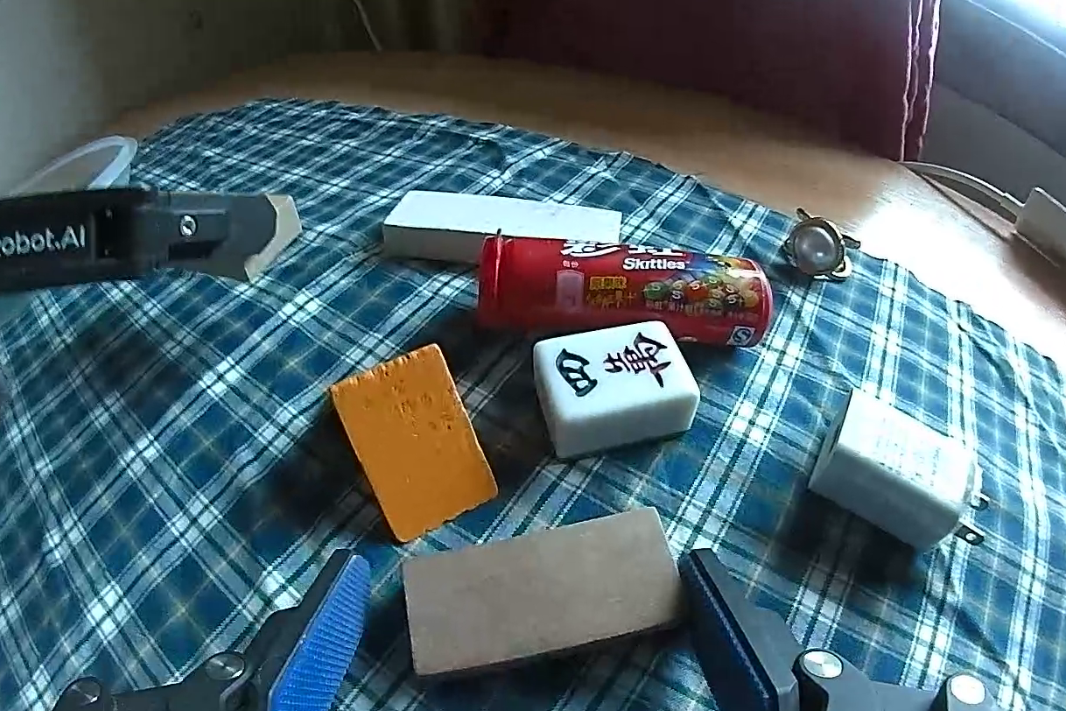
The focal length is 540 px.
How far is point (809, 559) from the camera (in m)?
0.124
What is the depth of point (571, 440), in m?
0.137
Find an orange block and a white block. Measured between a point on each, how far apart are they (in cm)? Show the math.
Orange block: pixel (410, 428), depth ≈ 13.0 cm
White block: pixel (623, 385), depth ≈ 13.6 cm
Gap in the image plane ≈ 5.4 cm
Depth gap = 13.6 − 13.0 = 0.6 cm
Distance = √(gap in the image plane² + depth gap²) = √(5.4² + 0.6²) = 5.4 cm
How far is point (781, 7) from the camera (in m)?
0.301
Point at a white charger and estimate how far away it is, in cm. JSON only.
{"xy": [910, 480], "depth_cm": 11.3}
